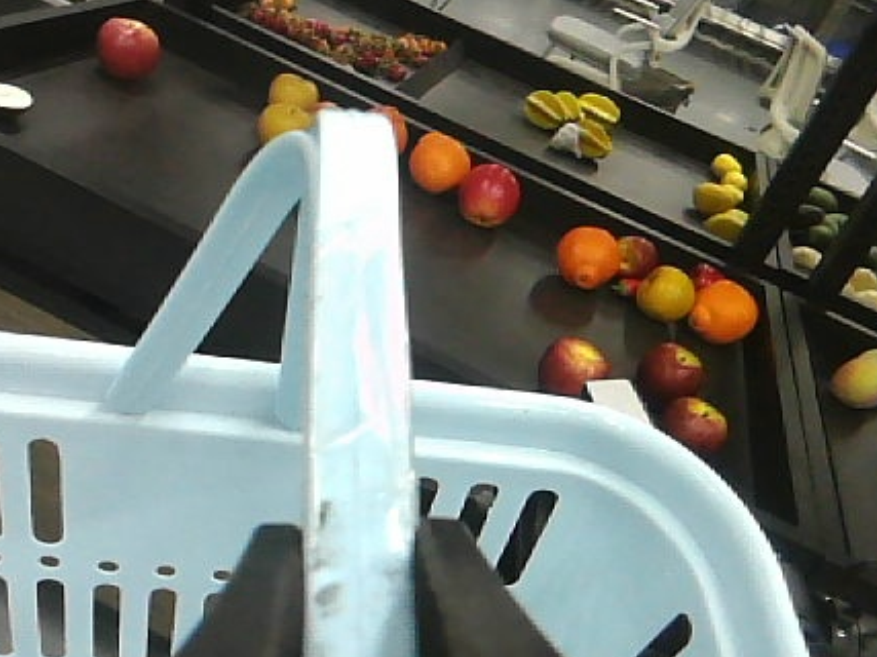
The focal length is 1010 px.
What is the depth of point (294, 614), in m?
0.096
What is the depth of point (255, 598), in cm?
9.5
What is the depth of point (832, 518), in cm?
104.2
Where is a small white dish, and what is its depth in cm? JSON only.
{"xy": [5, 99], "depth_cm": 125.9}
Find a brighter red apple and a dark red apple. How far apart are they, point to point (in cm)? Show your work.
Brighter red apple: pixel (489, 191), depth ≈ 151.1 cm
Dark red apple: pixel (128, 48), depth ≈ 147.8 cm
Offset in the image plane ≈ 56.7 cm
Depth offset = 151.1 − 147.8 = 3.3 cm
Straight-line distance = √(offset in the image plane² + depth offset²) = √(56.7² + 3.3²) = 56.8 cm
